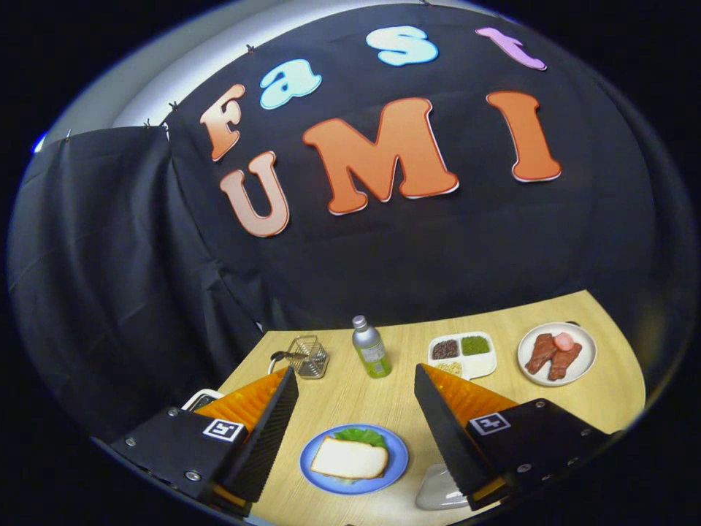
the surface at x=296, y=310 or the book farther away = not in the image
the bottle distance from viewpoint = 478 millimetres
